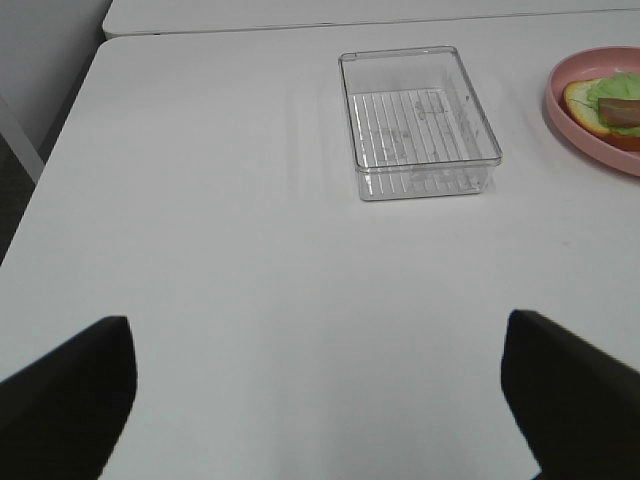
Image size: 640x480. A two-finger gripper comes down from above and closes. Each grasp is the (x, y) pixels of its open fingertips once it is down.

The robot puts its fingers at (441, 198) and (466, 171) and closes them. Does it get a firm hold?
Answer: No

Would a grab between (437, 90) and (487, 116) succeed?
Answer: No

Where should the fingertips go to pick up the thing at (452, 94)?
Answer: [[443, 114], [488, 113]]

